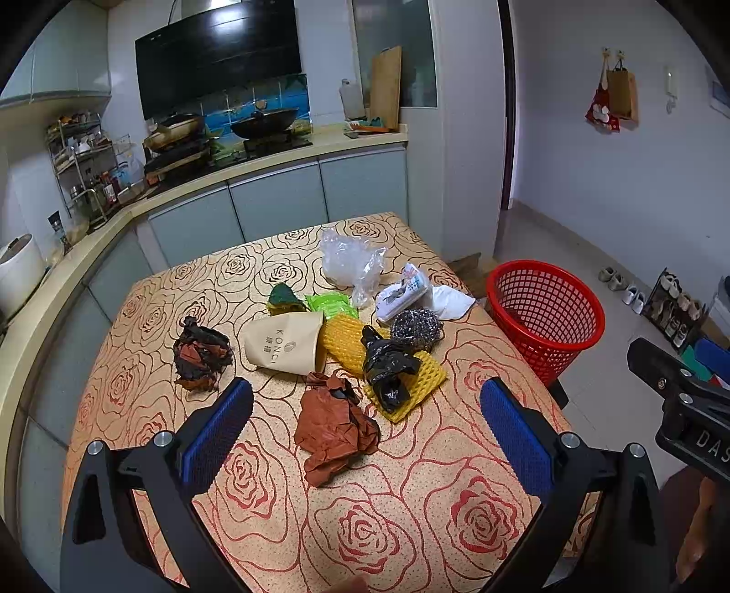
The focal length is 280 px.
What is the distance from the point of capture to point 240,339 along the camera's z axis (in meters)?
0.35

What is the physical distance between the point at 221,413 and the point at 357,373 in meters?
0.22

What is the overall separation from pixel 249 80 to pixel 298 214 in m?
0.81

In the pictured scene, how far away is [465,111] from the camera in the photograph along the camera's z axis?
0.77m

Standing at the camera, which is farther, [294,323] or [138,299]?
[138,299]

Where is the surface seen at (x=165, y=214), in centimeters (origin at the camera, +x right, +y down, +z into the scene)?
(-77.4, -34.5, 85.4)

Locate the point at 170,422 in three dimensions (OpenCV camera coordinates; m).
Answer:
(-0.230, 0.141, 0.253)

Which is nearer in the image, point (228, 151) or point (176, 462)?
point (176, 462)

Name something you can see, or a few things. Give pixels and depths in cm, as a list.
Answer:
- dark crumpled wad (201, 354): 28.7 cm
- black bag (388, 365): 24.1 cm
- beige paper cup (283, 342): 29.6 cm
- steel scourer (416, 325): 29.0 cm
- rose-patterned table (388, 525): 17.4 cm

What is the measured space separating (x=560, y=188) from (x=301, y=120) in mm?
1888

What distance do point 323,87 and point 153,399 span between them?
5.284 ft

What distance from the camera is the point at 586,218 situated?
1525 millimetres

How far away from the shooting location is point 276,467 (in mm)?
219

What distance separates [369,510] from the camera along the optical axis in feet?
0.61

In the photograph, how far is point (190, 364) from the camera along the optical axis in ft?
0.88

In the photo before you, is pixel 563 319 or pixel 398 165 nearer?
pixel 563 319

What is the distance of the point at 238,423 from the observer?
9.2 cm

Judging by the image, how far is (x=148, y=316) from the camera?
0.41 metres
